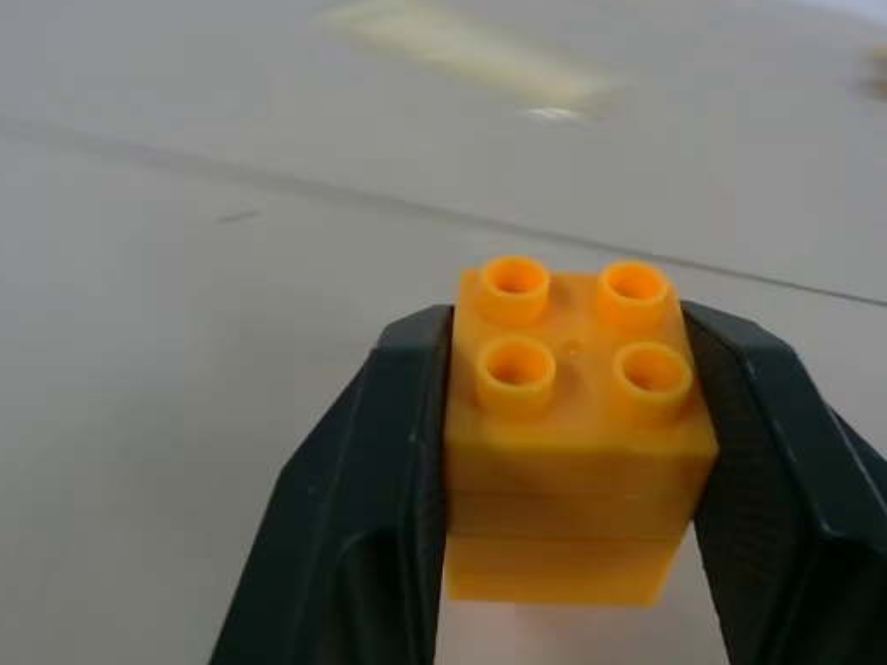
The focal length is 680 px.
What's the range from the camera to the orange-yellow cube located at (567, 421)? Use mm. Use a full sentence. In this image, the depth of the orange-yellow cube located at (567, 421) is roughly 76 mm.
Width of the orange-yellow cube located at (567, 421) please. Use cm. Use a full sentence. The width across the orange-yellow cube located at (567, 421) works out to 3.0 cm.
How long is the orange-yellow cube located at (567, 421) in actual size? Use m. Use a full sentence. The maximum extent of the orange-yellow cube located at (567, 421) is roughly 0.046 m.
